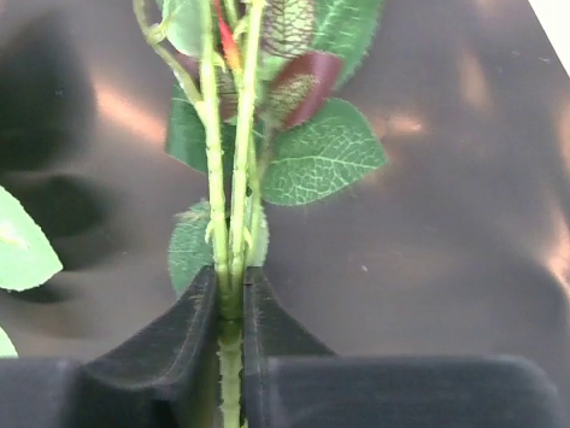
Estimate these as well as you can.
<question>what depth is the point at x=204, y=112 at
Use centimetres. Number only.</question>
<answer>12.7</answer>
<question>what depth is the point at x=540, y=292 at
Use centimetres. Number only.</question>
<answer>15.9</answer>
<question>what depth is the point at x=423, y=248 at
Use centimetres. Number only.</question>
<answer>15.5</answer>
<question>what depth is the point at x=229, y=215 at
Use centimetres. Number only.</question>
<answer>13.2</answer>
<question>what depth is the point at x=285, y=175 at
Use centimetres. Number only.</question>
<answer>14.0</answer>
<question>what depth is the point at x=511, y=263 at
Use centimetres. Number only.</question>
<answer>15.7</answer>
